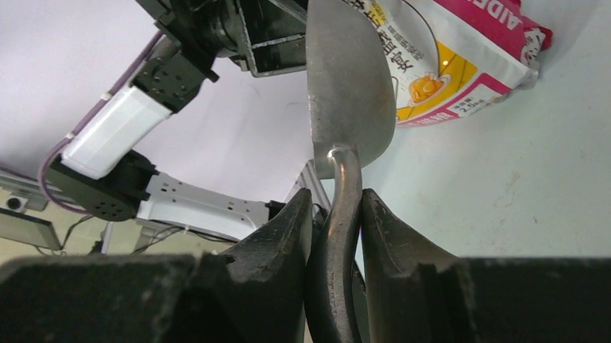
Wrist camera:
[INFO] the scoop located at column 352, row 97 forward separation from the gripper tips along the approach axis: 3.1 centimetres.
